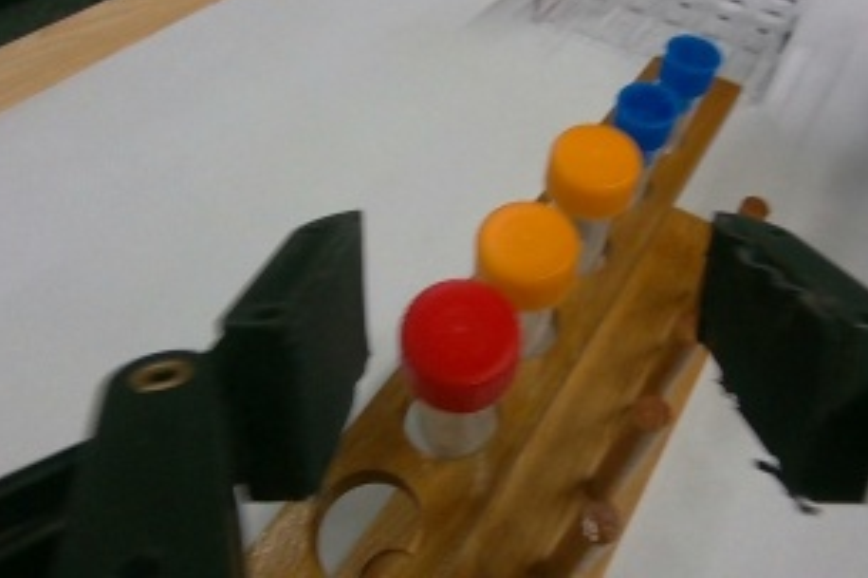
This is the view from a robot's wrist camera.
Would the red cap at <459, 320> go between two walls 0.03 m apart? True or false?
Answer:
true
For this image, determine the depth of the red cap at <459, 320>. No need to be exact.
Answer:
I'd say 4 in.
